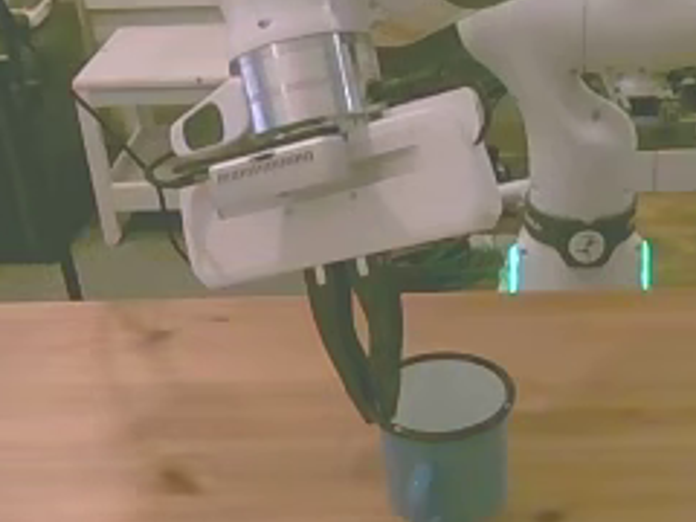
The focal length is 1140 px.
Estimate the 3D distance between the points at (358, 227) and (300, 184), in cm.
4.7
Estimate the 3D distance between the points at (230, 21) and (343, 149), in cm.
9.9
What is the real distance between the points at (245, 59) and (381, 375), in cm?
19.9
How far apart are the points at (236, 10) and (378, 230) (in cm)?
14.9
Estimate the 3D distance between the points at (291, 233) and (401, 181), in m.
0.079
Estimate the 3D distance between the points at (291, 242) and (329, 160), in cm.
5.4
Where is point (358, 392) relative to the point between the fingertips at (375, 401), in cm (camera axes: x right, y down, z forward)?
-1.0, -0.5, -0.8
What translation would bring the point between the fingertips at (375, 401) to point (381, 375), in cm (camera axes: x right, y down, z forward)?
0.4, -1.6, -1.7
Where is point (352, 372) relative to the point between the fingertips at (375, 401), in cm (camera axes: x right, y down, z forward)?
-1.4, -1.8, -0.9
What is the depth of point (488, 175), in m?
0.650
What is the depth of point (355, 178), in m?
0.661
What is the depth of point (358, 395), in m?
0.693
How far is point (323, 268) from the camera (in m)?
0.687
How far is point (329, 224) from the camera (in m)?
0.672
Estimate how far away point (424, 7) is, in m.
0.675
